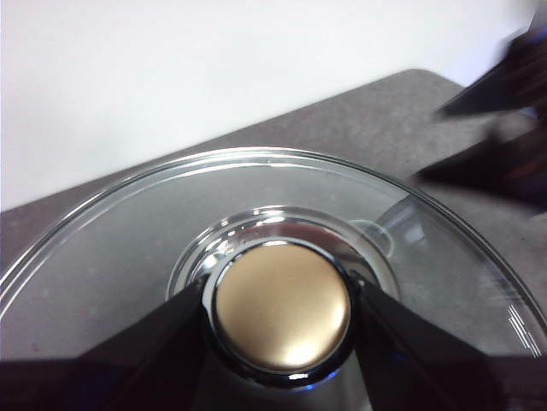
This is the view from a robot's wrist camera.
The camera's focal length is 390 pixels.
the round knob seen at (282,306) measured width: 0.036 meters
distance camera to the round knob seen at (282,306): 0.104 meters
